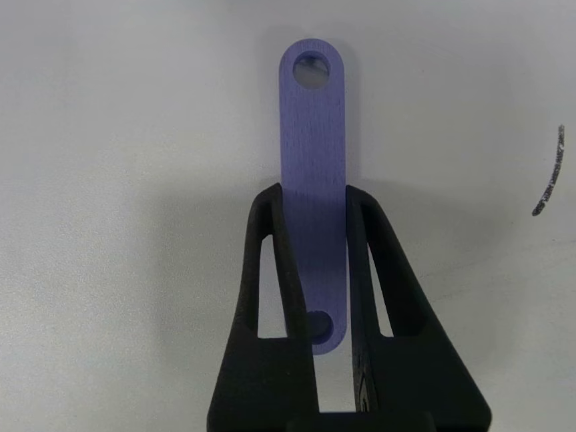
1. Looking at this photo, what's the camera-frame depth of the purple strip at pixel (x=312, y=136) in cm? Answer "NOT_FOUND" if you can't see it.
Somewhere near 11.6 centimetres.
